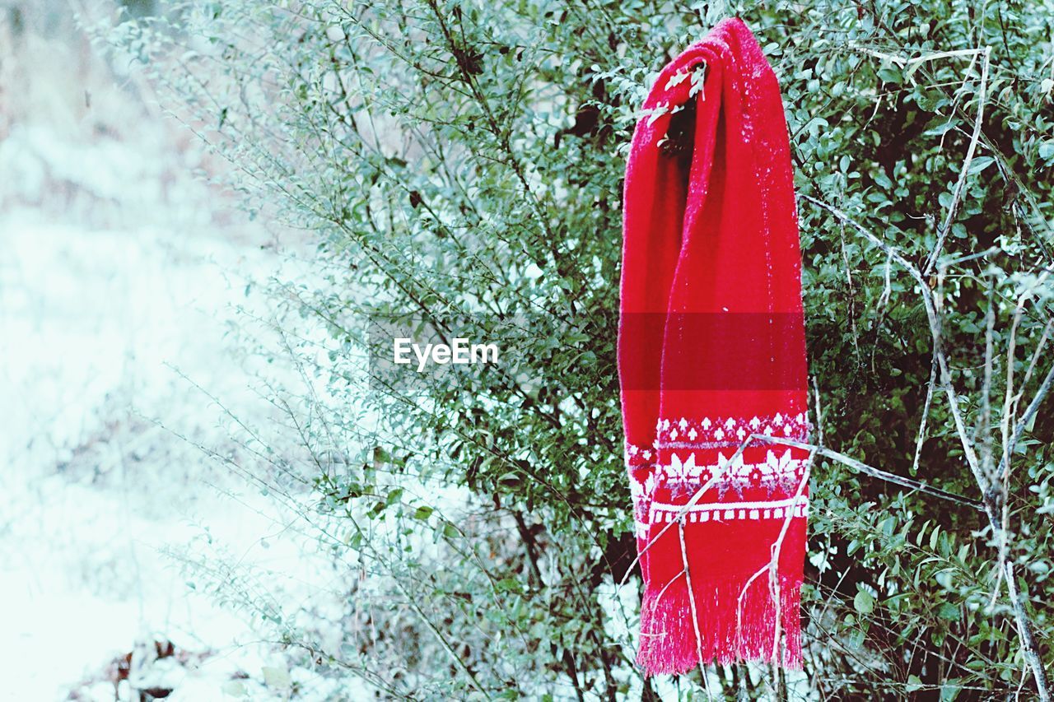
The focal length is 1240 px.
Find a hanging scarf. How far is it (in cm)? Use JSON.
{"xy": [714, 361], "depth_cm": 152.2}
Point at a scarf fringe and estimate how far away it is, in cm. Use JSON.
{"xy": [719, 624], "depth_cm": 153.4}
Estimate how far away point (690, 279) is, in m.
1.530
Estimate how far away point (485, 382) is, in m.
2.088
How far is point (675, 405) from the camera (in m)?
1.528
